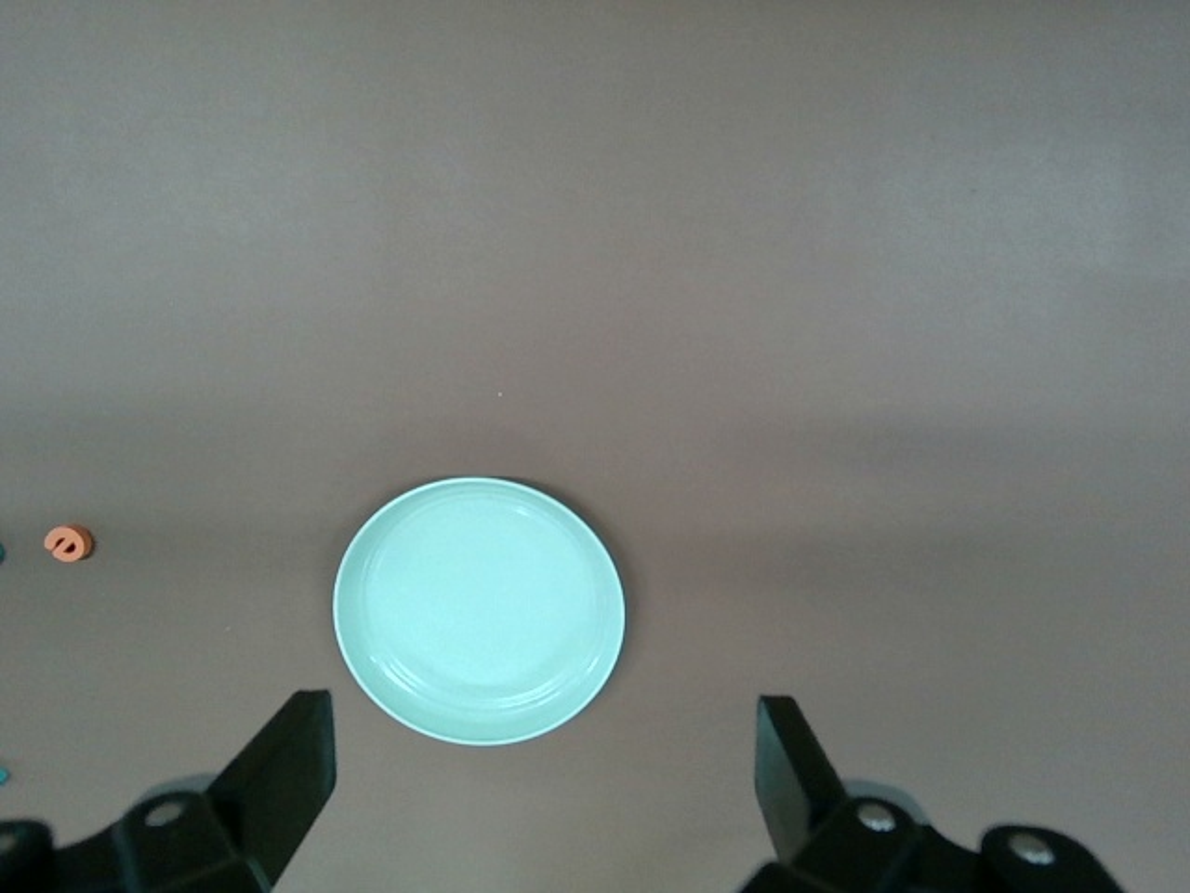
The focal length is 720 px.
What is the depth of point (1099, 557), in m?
0.51
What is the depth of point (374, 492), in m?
0.49
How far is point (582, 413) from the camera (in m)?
0.48
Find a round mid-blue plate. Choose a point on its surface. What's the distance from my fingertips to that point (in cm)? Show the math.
Where the fingertips would meet: pixel (552, 711), depth ≈ 16.4 cm
Round mid-blue plate: pixel (476, 590), depth ≈ 50.6 cm
Forward = object depth - fingertip depth = 50.6 - 16.4 = 34.2 cm
Right of the fingertips ≈ -7.5 cm
Down from the fingertips ≈ 4.0 cm
Straight-line distance = √(forward² + right² + down²) = √(34.2² + (-7.5)² + 4.0²) = 35.2 cm
